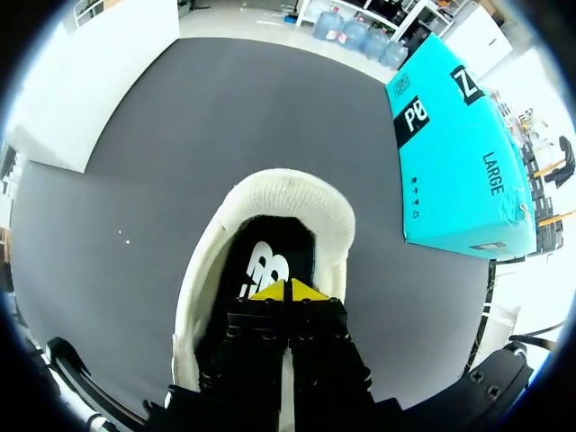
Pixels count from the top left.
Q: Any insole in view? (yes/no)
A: yes
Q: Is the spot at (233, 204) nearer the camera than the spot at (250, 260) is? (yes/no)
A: yes
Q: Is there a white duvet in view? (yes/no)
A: no
